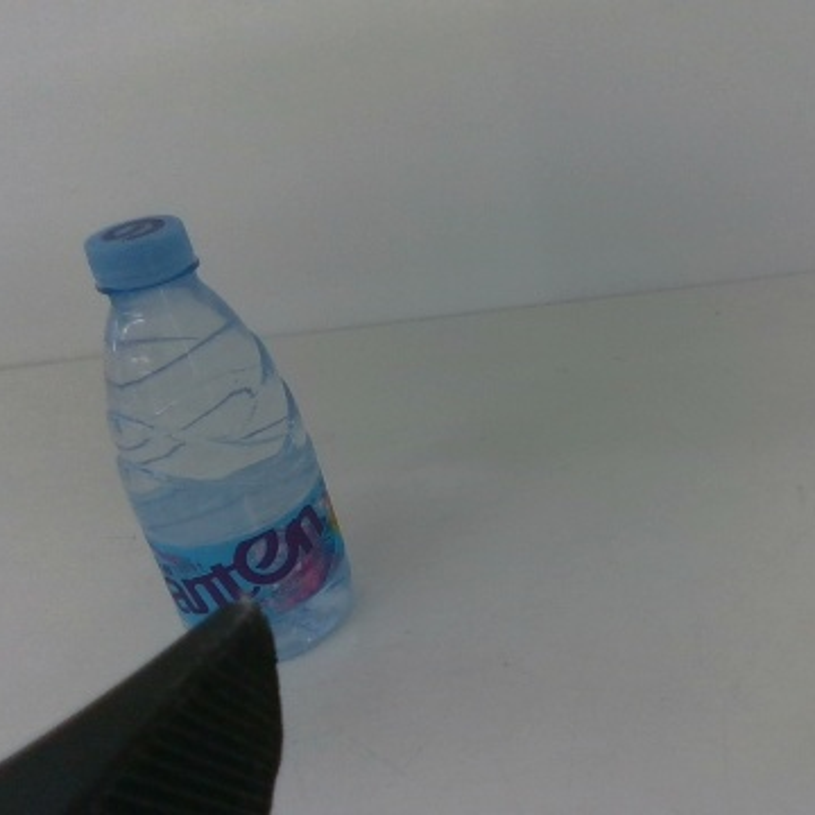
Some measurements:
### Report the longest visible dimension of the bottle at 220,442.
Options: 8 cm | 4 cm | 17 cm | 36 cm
17 cm

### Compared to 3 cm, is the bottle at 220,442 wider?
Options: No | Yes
Yes

